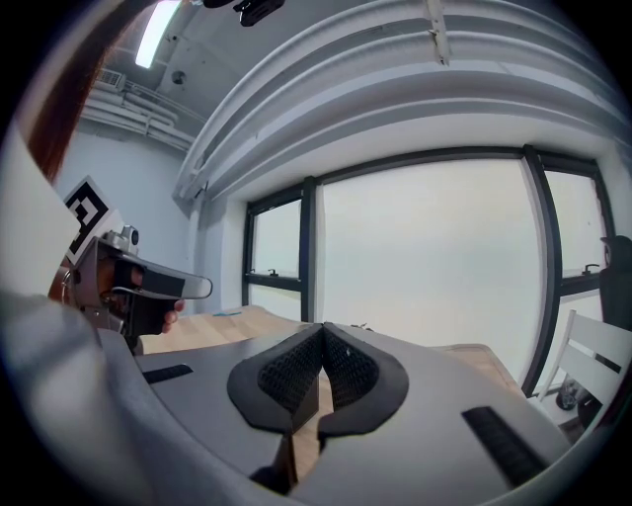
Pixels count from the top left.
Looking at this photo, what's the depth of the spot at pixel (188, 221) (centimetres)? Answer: 169.9 cm
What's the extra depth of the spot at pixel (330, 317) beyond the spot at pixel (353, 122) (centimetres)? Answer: 35.0 cm
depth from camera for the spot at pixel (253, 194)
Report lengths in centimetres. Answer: 144.7 cm
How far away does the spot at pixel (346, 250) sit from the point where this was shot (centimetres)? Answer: 104.2 cm
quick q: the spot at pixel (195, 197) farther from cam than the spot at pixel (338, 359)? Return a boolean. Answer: true
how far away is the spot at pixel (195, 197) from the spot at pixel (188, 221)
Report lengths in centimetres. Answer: 37.0 cm
